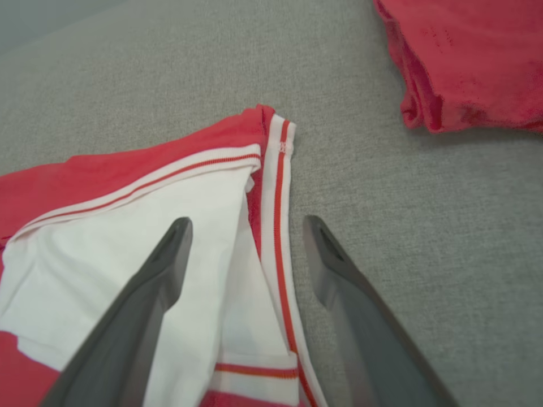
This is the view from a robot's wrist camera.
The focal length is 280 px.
Prompt: From the camera, how far is the point at <229, 207>? A rough figure will do. Write numbers in words.
Response: Fourteen centimetres

Prompt: How far is the point at <506, 52> from where the picture was taken? A rough figure will do. Write numbers in words.
Response: Thirteen centimetres

Prompt: Of the point at <160, 291> and the point at <451, 50>, which one is farther from the camera?
Response: The point at <451, 50>

Prompt: How much is the distance from the point at <229, 207> to the point at <207, 286>? A rough figure will do. Write numbers in words.
Response: Four centimetres

